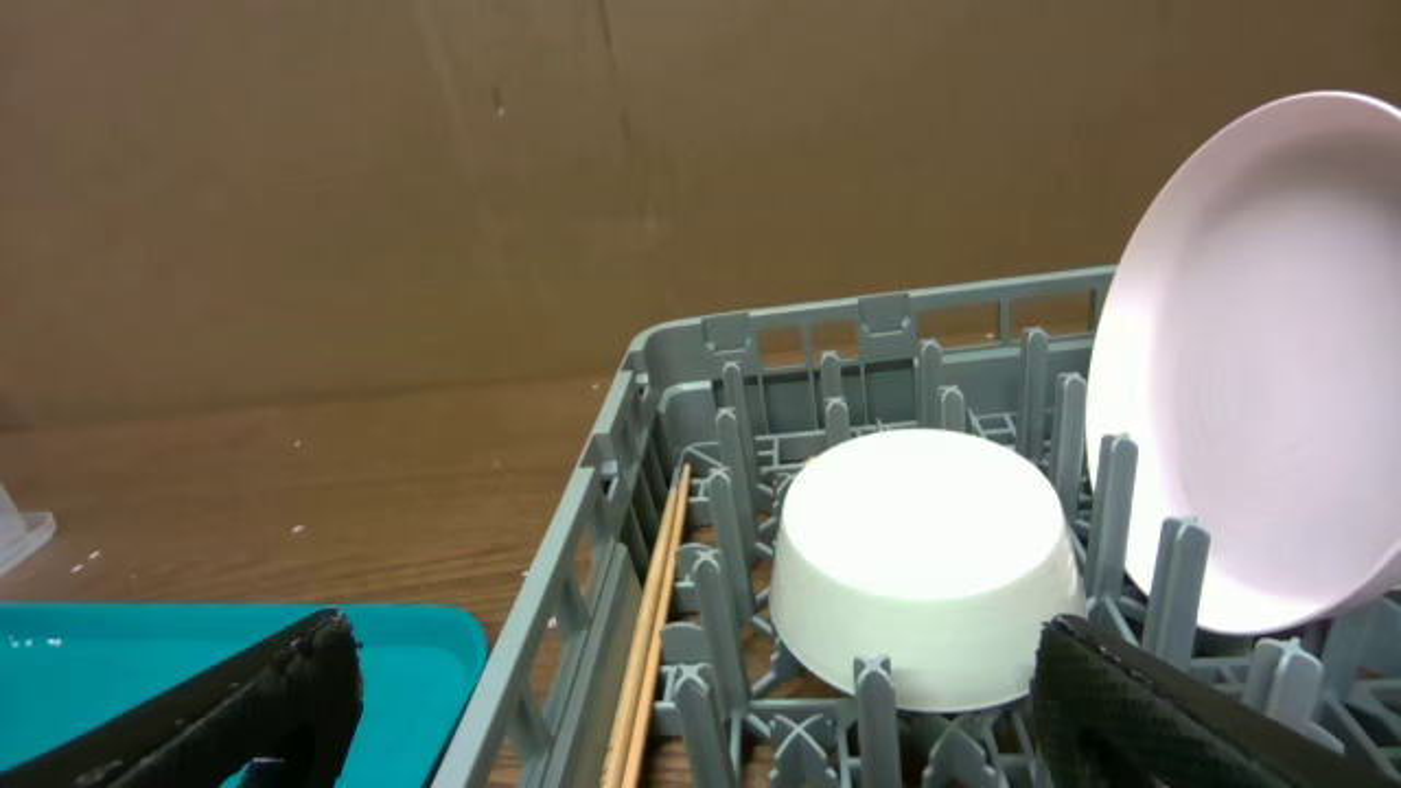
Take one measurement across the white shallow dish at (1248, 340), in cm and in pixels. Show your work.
Real size ≈ 18.0 cm
Edges: (1243, 117), (1243, 633)
Apparent size = 633 − 117 = 516 px
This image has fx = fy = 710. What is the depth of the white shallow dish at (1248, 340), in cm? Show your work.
Depth = focal length × real size / apparent size = 710 × 18.0 / 516 = 24.8 cm
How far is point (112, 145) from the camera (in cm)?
62.9
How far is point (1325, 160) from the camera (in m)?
0.232
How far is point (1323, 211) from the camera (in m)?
0.234
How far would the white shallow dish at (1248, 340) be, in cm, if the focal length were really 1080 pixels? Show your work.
Depth = focal length × real size / apparent size = 1080 × 18.0 / 516 = 37.7 cm
